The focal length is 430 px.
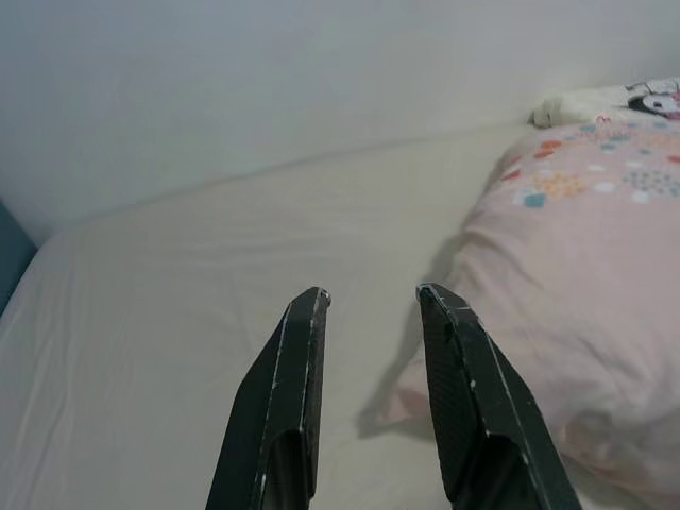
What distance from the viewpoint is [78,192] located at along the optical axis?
82.4 cm

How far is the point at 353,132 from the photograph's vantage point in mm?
899

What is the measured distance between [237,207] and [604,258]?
612 millimetres

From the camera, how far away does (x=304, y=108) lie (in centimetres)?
84.2

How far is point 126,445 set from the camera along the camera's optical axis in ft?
1.639

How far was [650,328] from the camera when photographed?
35.4cm

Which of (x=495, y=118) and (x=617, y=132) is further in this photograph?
(x=495, y=118)

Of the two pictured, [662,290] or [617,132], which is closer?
[662,290]

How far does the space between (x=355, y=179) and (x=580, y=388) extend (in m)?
0.582

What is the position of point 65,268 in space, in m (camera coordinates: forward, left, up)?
(0.758, 0.487, -0.024)

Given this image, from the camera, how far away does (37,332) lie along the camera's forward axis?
0.650 metres

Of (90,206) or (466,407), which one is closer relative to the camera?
(466,407)

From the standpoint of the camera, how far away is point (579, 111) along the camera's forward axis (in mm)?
891

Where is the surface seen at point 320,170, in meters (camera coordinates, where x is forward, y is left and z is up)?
(0.879, 0.048, 0.169)

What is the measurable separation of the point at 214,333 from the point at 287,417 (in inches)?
22.29

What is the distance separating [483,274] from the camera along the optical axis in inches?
16.86

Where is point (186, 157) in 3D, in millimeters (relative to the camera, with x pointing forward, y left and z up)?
(837, 303, 186)

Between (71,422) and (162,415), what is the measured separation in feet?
0.383

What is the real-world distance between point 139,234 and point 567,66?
94.7 centimetres

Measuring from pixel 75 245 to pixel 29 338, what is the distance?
212 mm

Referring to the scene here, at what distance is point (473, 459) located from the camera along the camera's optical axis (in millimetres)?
71

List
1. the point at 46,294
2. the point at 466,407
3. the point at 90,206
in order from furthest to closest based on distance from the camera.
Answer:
the point at 90,206 → the point at 46,294 → the point at 466,407

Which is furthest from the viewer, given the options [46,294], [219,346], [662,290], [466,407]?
[46,294]
